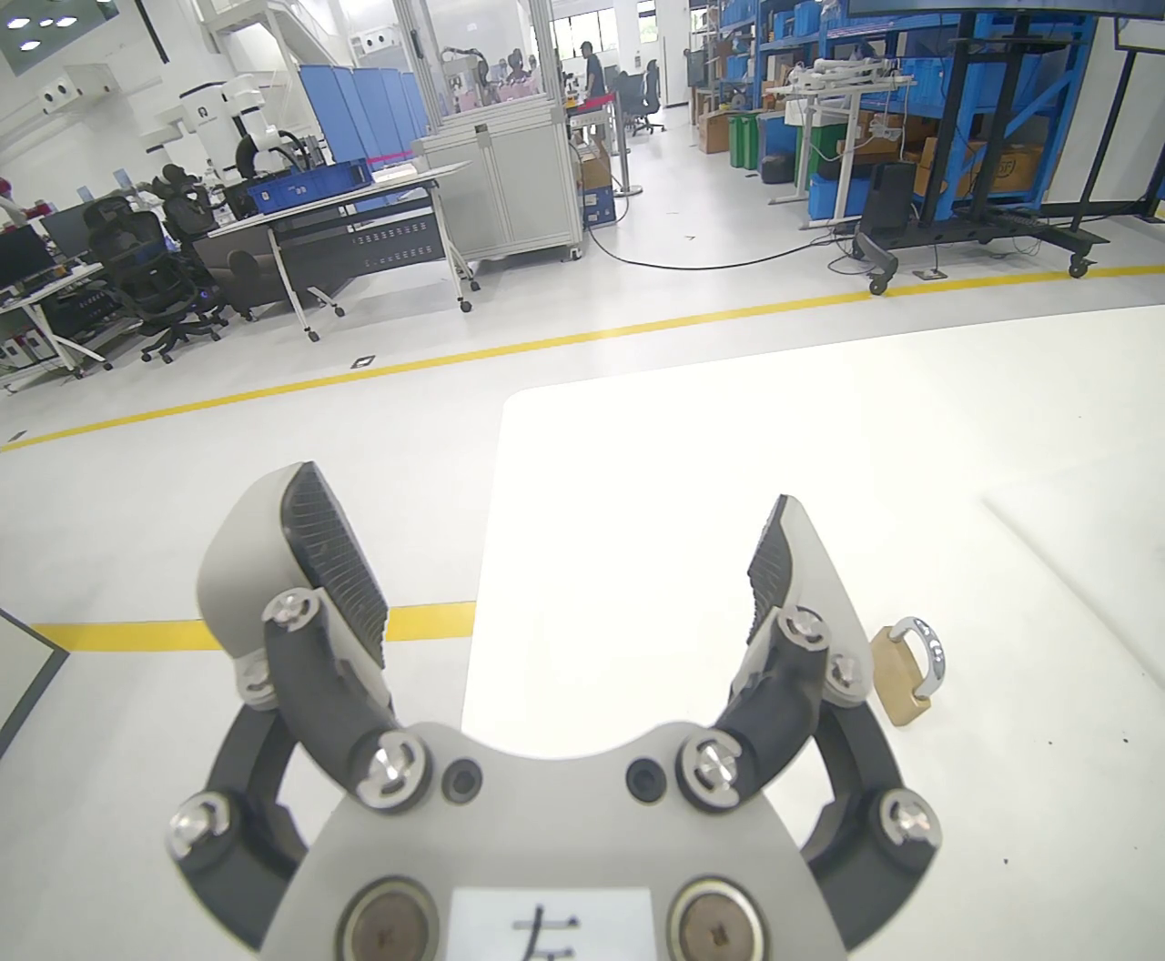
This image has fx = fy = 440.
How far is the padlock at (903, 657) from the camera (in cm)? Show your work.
Actual size ≈ 4.4 cm
Edge pixels: (890, 626), (927, 709)
Size in the image = sqrt((927 - 890)^2 + (709 - 626)^2) = 91 px
Depth = focal length * actual size / size in the image = 440 * 4.4 / 91 = 21.3 cm
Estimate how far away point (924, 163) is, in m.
2.303
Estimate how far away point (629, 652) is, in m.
0.287
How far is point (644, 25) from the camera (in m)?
5.788
